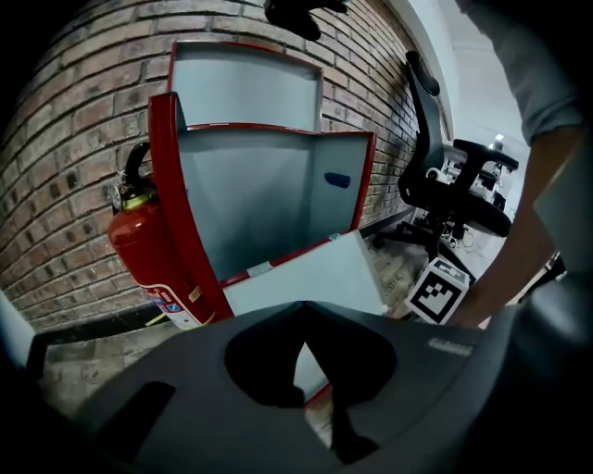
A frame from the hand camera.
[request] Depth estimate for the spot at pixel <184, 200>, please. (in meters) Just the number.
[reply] 0.103
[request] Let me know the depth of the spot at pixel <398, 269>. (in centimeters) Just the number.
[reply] 62.8
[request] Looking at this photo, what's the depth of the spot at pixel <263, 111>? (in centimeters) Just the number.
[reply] 24.2
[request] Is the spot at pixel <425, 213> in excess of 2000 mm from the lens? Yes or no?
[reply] No.
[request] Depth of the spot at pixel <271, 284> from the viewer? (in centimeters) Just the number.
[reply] 21.2
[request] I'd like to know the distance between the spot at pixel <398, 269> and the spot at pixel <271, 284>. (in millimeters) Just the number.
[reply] 712
